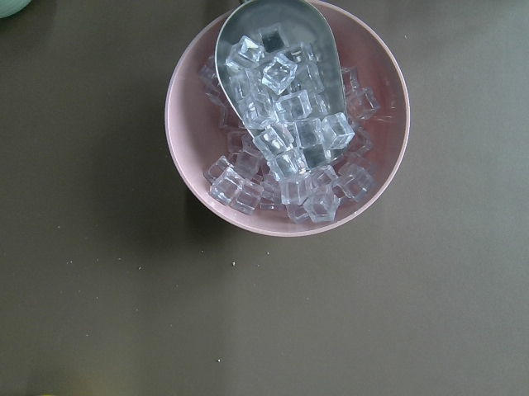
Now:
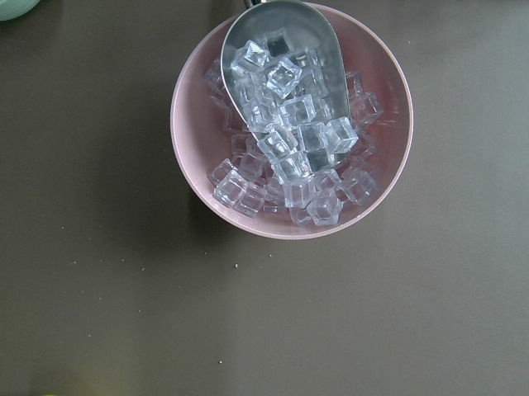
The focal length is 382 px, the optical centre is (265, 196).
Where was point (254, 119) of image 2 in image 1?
[249, 115]
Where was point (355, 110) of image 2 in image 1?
[352, 105]
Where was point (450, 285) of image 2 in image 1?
[449, 281]
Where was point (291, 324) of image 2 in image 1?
[289, 322]
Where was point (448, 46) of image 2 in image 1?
[445, 40]
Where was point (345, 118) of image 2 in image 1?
[341, 114]
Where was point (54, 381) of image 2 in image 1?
[52, 381]
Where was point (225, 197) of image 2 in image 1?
[221, 195]
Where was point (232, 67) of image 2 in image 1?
[227, 63]
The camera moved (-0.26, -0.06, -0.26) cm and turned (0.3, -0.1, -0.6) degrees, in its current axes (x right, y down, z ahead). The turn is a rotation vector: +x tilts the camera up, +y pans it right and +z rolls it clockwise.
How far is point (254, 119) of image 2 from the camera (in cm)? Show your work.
In image 1: (249, 115)
Lens distortion: small
With the camera's turn undone = (249, 115) rotated by (-0.3, 0.1, 0.6) degrees = (251, 117)
Disparity in x = 251 - 254 = -3 px, too small to triangulate
Estimated depth: about 32.0 cm
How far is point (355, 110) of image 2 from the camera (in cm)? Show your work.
In image 1: (352, 105)
Lens distortion: small
With the camera's turn undone = (352, 105) rotated by (-0.3, 0.1, 0.6) degrees = (354, 108)
Disparity in y = 108 - 110 = -2 px, too small to triangulate
Estimated depth: about 36.0 cm
